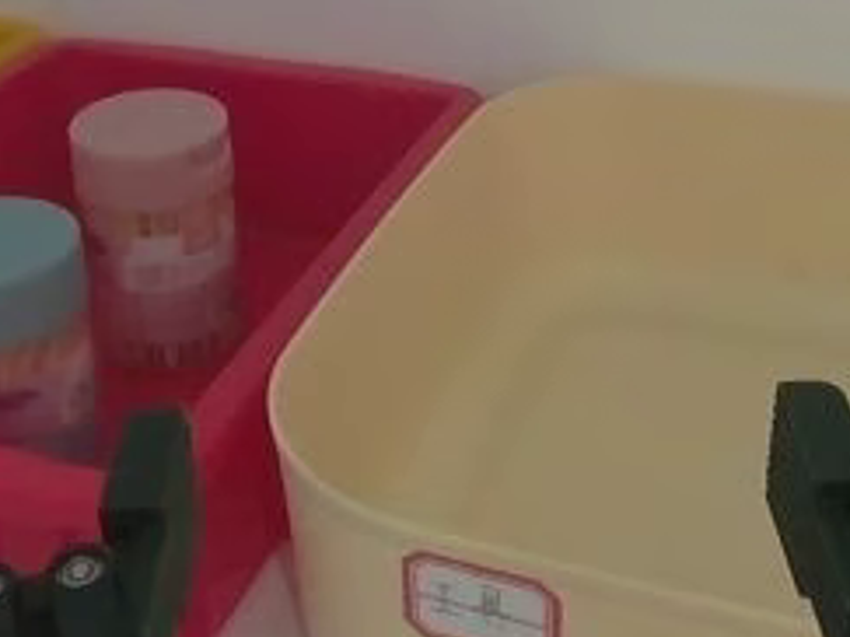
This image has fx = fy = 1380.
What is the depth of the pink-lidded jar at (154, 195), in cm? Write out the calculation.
Actual span ~ 8.7 cm
Endpoints: (147, 93), (168, 365)
Span in pixels = sqrt((168 - 147)**2 + (365 - 93)**2) = 273 px
Depth = focal length * actual span / span in pixels = 1380 * 8.7 / 273 = 44.0 cm
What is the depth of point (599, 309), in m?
0.478
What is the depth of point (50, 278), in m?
0.346
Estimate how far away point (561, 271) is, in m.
0.490
